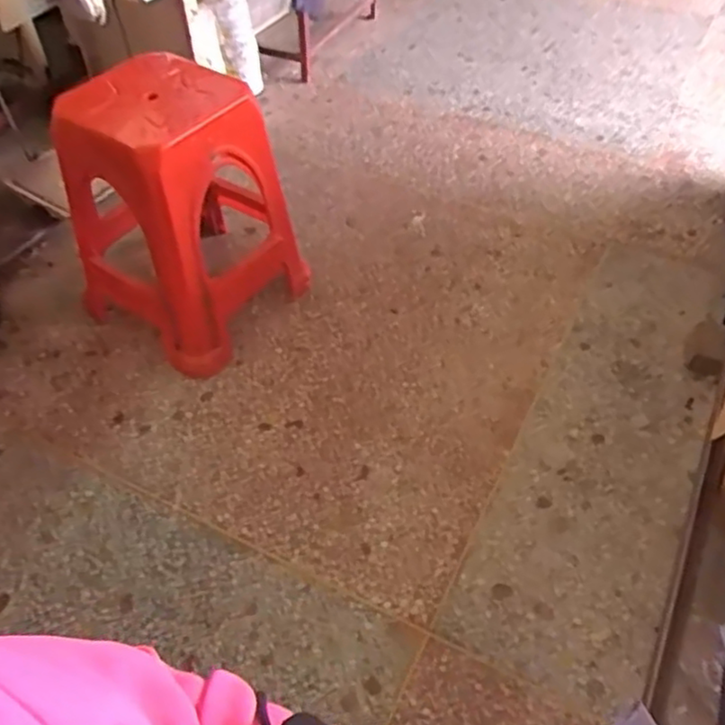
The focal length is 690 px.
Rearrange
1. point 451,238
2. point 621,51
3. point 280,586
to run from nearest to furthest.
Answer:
point 280,586
point 451,238
point 621,51

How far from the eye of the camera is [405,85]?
2.747m

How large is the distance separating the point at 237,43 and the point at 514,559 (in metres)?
2.181

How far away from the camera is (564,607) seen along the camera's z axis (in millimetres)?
1176

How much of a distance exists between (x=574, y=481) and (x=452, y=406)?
0.954 ft

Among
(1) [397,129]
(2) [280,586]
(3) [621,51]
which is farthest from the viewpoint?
(3) [621,51]

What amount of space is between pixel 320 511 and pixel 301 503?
0.043 meters

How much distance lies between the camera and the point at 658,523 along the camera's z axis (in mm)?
1277

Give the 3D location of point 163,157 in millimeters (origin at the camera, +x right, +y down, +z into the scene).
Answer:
(-371, -381, 1287)

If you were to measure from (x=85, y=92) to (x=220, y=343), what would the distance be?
0.613 m

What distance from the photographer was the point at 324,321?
1665 millimetres

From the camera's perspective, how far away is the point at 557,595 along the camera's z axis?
1.192 m

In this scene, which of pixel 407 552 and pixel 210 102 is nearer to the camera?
pixel 407 552

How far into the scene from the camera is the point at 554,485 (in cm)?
133.5

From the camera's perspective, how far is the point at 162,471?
4.674ft

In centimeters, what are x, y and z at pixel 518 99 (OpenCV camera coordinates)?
(51.7, -87.2, 228.8)

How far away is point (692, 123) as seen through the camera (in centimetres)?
215.3

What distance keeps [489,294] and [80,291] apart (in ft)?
3.370

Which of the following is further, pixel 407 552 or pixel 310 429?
pixel 310 429

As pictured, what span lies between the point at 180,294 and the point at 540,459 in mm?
866

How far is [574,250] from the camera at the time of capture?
5.828 ft

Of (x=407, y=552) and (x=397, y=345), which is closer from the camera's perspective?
(x=407, y=552)

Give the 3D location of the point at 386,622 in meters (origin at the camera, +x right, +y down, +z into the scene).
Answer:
(0.041, 0.444, 1.176)
